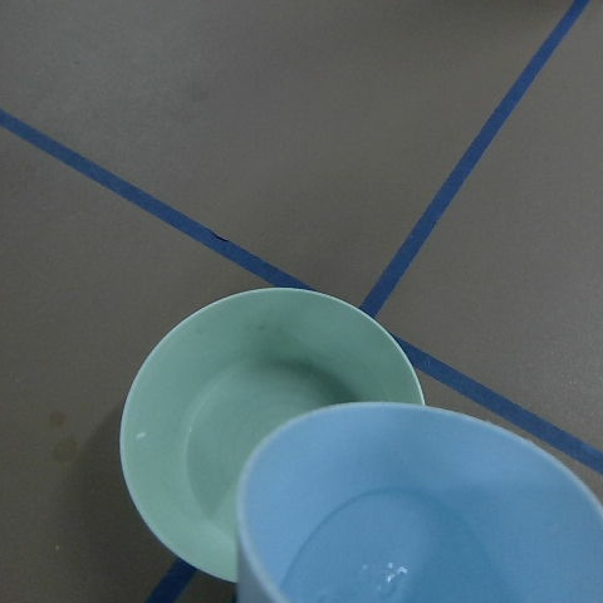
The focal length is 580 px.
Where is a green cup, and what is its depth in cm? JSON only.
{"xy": [263, 357], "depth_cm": 27.9}
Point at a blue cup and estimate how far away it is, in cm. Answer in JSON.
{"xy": [372, 501], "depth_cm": 15.5}
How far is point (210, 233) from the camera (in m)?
0.33
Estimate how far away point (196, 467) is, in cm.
25.9
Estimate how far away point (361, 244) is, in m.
0.33
